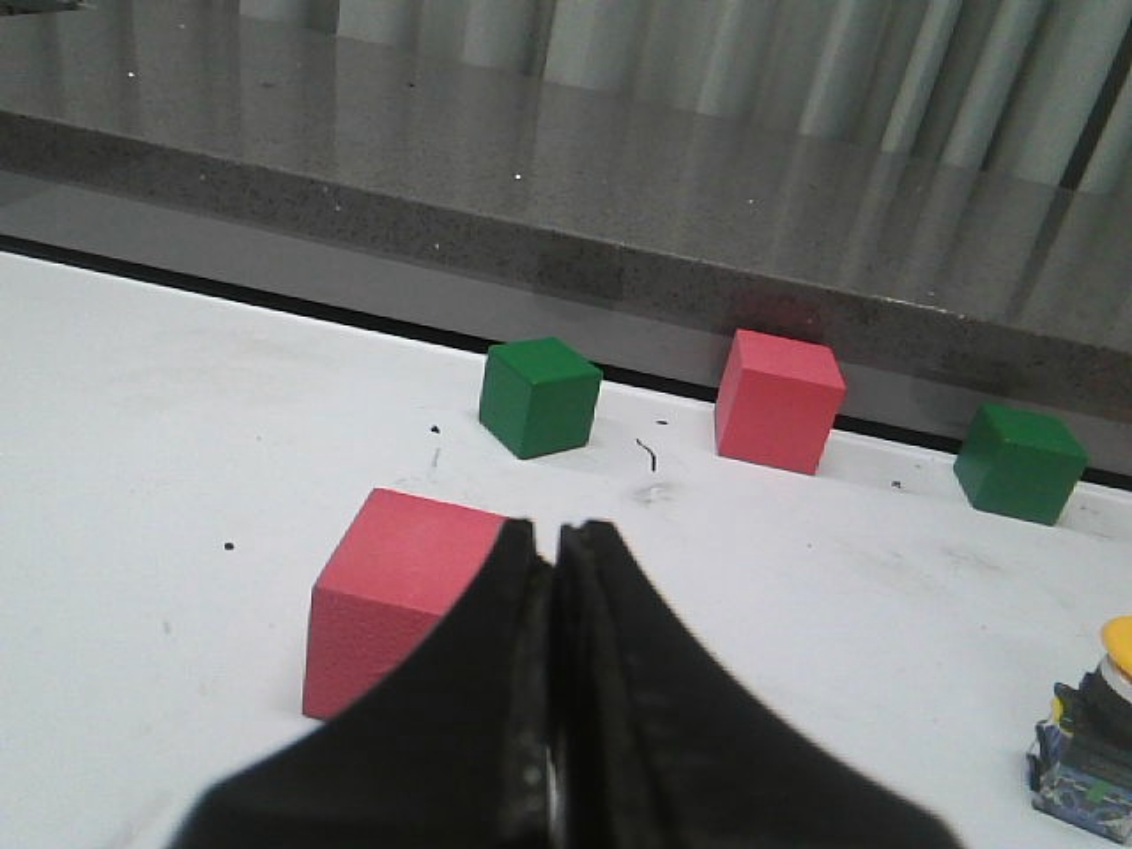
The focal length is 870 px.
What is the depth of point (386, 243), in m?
0.57
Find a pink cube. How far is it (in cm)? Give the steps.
Position in the image: (784, 384)
Edge pixels: (766, 463), (793, 340)
Size in the image = √((793 - 766)² + (463 - 340)²) = 126 px
Physical size ≈ 7.8 cm
Distance from the camera = focal length · physical size / size in the image = 870 · 7.8 / 126 = 53.9 cm
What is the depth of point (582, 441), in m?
0.50
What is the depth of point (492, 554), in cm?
11.1
